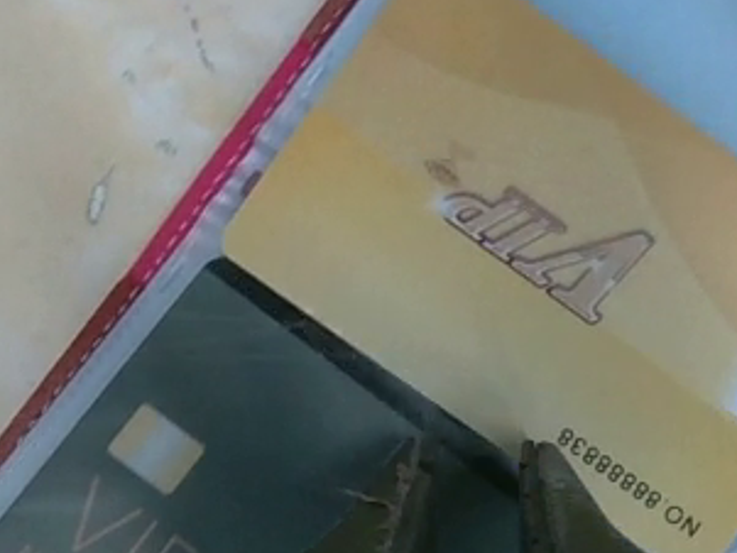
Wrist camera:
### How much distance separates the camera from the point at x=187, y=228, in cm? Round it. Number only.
16

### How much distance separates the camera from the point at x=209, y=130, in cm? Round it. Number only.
16

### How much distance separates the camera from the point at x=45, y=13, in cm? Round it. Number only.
16

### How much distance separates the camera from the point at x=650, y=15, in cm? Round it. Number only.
15

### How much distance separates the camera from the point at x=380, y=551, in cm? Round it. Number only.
10

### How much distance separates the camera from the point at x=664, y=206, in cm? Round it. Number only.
15

